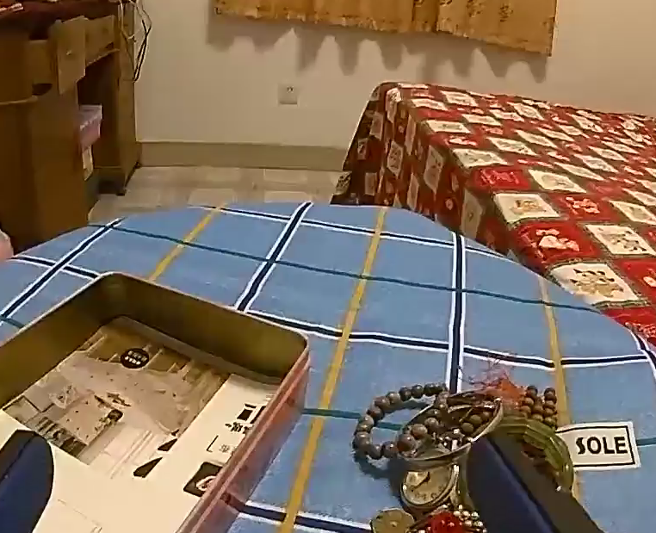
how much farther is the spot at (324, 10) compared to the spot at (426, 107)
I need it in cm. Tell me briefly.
Roughly 84.7 centimeters.
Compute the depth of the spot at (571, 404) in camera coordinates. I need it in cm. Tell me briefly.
About 32.3 centimeters from the camera.
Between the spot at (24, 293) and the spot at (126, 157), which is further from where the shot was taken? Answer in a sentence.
The spot at (126, 157) is the more distant one.
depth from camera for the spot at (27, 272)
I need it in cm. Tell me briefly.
Close to 38.3 centimeters.
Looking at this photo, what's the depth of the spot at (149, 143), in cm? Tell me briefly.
Around 226.8 centimeters.
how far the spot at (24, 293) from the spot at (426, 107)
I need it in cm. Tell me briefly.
Best guess: 99.2 centimeters.
